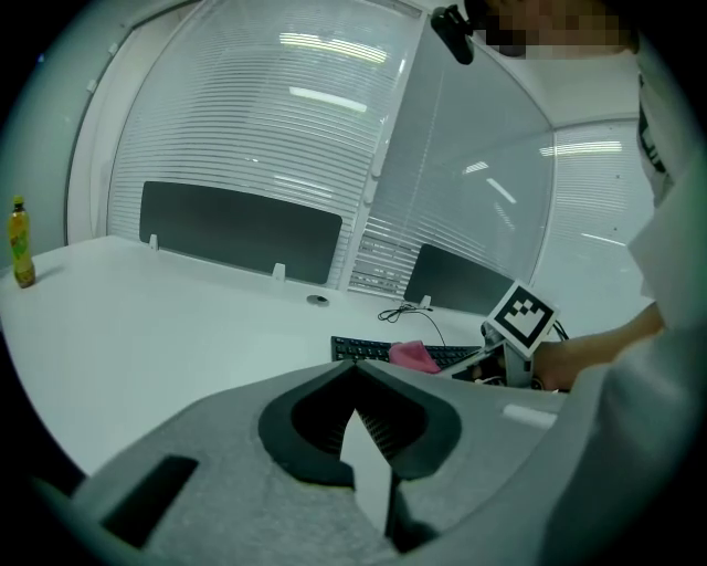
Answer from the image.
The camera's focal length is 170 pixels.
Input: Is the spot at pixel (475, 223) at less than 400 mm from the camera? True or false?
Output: False
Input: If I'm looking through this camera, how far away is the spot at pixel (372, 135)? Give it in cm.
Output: Approximately 48.0 cm
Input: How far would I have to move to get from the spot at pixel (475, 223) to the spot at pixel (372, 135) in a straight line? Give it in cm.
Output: Approximately 58.1 cm
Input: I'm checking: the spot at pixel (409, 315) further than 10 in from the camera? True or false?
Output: True
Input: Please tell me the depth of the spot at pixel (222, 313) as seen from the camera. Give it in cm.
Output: Approximately 29.0 cm
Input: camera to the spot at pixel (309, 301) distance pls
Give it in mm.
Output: Approximately 463 mm
